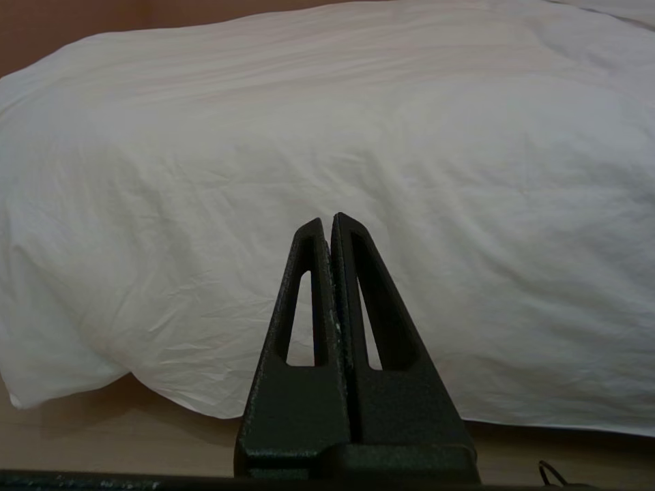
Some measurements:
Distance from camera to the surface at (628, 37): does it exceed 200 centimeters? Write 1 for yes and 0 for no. 0
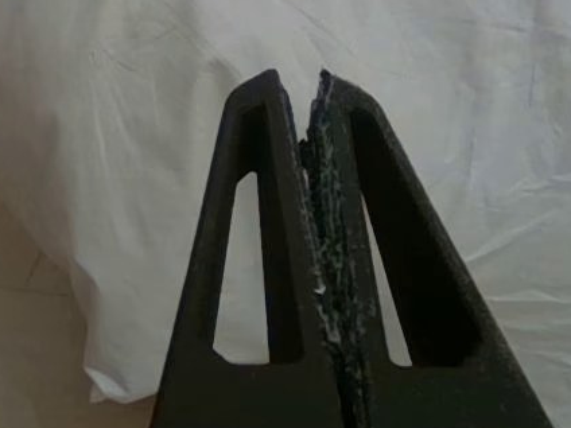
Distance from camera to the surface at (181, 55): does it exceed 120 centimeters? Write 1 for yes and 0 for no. 0
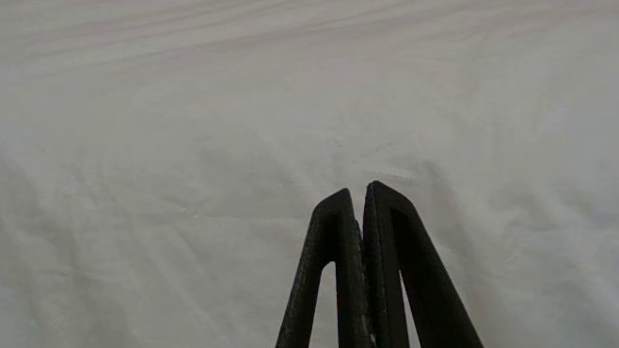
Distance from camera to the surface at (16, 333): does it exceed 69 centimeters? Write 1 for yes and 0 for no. 0
